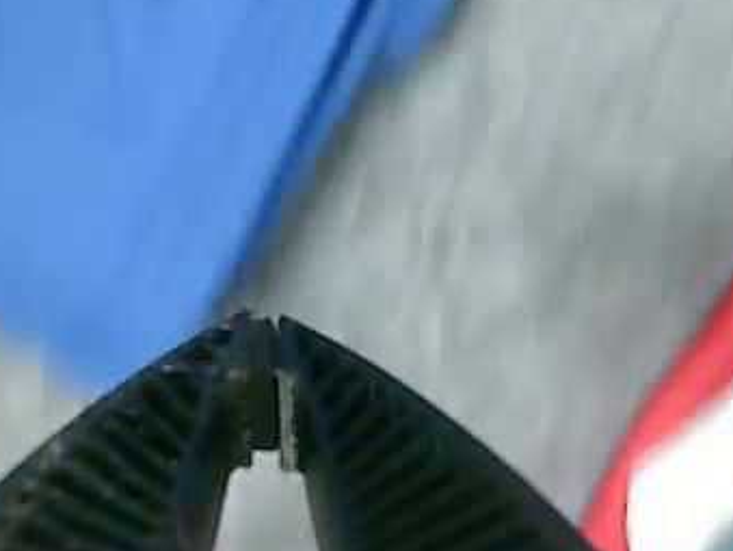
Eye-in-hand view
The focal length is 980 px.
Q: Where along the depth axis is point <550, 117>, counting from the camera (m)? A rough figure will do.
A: ~0.21 m
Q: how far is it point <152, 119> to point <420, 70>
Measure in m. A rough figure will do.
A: ~0.06 m
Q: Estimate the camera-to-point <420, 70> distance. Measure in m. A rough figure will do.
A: ~0.21 m
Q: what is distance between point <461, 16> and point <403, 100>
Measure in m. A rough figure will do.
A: ~0.02 m
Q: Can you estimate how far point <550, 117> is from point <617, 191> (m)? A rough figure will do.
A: ~0.02 m
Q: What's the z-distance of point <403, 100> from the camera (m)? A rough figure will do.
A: ~0.21 m
